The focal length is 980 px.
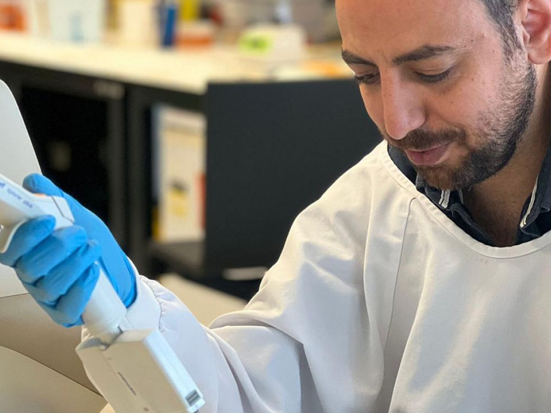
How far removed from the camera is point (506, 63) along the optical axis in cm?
108

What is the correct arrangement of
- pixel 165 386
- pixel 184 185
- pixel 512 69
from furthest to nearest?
pixel 184 185
pixel 512 69
pixel 165 386

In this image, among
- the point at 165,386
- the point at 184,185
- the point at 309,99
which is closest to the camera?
the point at 165,386

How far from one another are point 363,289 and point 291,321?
4.2 inches

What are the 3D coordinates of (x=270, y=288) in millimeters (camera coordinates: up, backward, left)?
(-103, -1230, 6)

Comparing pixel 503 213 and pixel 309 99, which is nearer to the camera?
pixel 503 213

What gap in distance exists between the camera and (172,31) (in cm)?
325

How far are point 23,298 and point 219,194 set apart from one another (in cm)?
118

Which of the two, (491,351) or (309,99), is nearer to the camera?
(491,351)

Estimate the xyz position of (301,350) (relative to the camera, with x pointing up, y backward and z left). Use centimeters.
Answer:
(-18, -121, -3)

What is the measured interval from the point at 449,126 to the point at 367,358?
0.32 meters

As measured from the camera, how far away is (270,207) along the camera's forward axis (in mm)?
2258

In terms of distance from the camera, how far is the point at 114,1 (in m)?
3.78

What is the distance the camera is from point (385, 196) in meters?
1.24

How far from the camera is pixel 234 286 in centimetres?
237

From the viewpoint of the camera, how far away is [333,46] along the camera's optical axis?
3303 millimetres

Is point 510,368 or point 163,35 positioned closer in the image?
point 510,368

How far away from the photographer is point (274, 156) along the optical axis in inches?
88.3

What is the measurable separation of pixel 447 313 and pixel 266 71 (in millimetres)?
1684

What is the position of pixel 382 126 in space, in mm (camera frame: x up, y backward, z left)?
(90, -1104, -121)

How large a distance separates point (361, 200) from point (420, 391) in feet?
0.86

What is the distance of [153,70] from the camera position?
2.77 metres

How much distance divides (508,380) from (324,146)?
1243 mm
